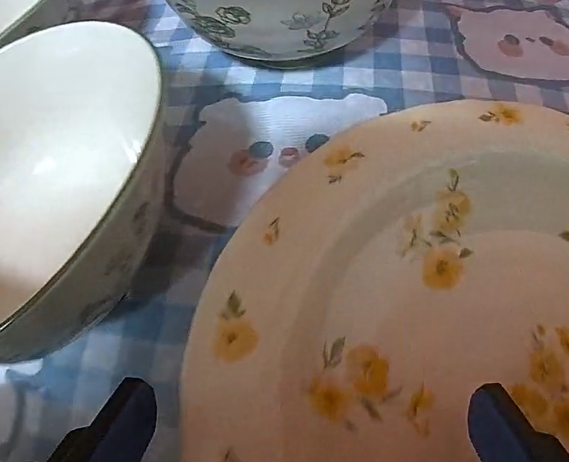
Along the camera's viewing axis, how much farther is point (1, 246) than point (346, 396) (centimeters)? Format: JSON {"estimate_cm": 2.9}
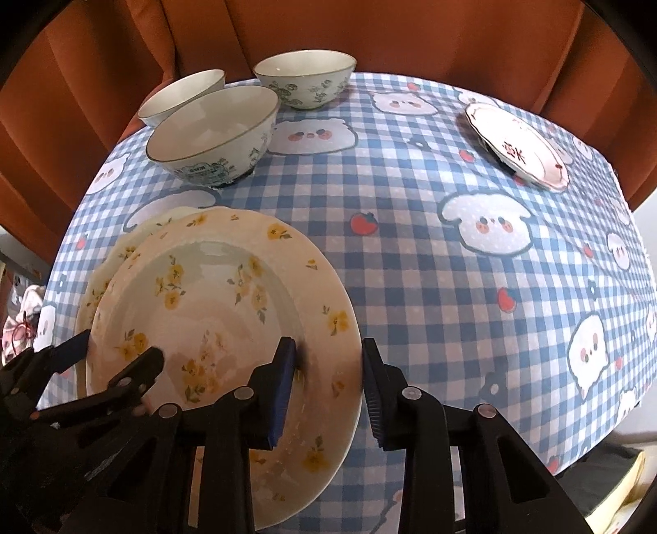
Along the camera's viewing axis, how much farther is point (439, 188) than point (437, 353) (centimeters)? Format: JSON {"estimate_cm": 5.8}
